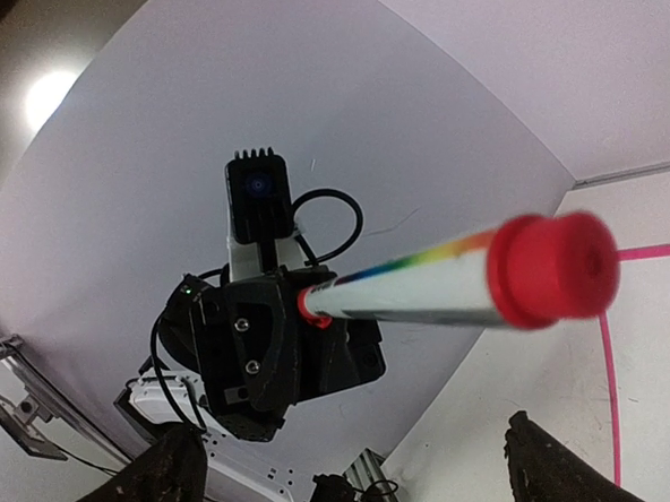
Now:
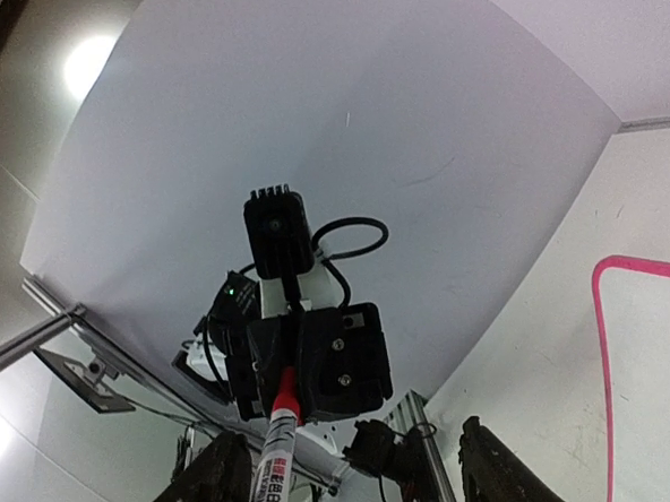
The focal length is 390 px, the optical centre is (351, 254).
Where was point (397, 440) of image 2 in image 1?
[357, 497]
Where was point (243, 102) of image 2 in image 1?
[209, 139]
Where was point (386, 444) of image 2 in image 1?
[347, 500]
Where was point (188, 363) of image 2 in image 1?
[131, 402]
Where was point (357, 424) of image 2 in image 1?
[315, 478]
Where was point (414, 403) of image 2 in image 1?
[370, 461]
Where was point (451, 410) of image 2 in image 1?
[412, 466]
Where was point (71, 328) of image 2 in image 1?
[5, 360]
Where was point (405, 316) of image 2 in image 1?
hidden
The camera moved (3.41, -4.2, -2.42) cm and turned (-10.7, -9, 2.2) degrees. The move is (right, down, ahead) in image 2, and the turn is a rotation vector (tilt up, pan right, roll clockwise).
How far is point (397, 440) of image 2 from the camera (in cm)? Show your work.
Same point in image 1: (357, 497)
Lens distortion: too large to triangulate
Estimated depth ~ 69.9 cm
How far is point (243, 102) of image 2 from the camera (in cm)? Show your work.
Same point in image 1: (209, 139)
Lens distortion: too large to triangulate
Estimated depth ~ 67.5 cm
